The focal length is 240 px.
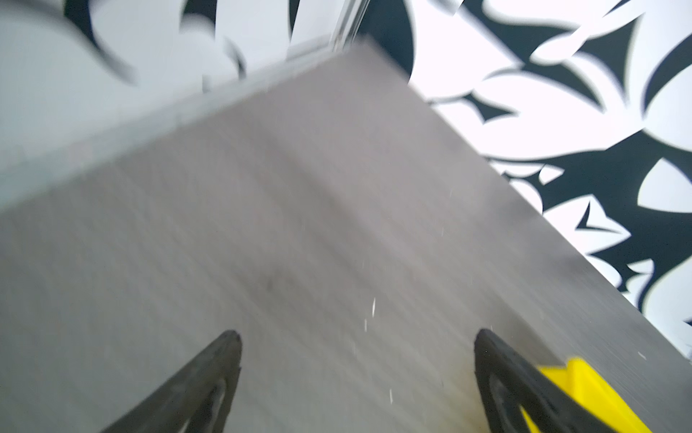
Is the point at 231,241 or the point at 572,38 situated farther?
the point at 572,38

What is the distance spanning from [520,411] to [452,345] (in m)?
0.202

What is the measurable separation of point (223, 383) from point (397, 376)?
179mm

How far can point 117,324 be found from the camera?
6.01 inches

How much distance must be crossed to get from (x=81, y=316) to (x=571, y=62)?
61.2 cm

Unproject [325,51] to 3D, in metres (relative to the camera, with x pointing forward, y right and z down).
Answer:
(0.415, -0.038, -0.258)

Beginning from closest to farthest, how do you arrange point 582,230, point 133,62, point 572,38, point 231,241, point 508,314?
point 231,241 < point 133,62 < point 508,314 < point 572,38 < point 582,230

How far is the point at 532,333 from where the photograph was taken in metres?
0.327

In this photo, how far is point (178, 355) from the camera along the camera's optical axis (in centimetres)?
15.9

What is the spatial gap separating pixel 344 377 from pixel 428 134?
1.253 ft

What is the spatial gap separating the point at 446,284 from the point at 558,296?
10.03 inches

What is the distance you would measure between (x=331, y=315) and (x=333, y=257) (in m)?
0.051

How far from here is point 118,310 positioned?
6.13 inches

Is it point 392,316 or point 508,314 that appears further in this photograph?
point 508,314

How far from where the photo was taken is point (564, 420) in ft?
0.187

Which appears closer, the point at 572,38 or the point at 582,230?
the point at 572,38

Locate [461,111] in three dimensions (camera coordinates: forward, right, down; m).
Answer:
(0.472, 0.224, -0.184)

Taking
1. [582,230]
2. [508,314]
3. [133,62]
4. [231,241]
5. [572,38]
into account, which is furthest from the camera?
[582,230]

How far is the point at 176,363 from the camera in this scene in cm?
15.7

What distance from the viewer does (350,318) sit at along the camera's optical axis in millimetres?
222

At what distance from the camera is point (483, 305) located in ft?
1.004

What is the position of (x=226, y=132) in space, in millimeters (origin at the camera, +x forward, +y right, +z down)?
(251, -125, -77)

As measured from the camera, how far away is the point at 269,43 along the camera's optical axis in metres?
0.345
